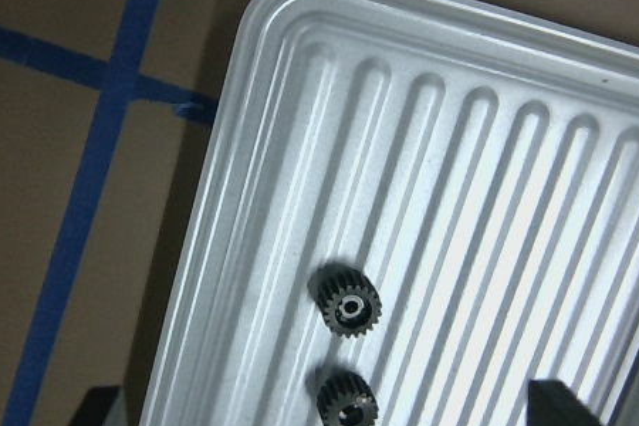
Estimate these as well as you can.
Where would the ribbed metal tray at (507, 166) land, top or bottom, once the image is given a quarter-turn counterclockwise?
top
Would panning the wrist camera slightly left bring the ribbed metal tray at (507, 166) nearer the image centre?
no
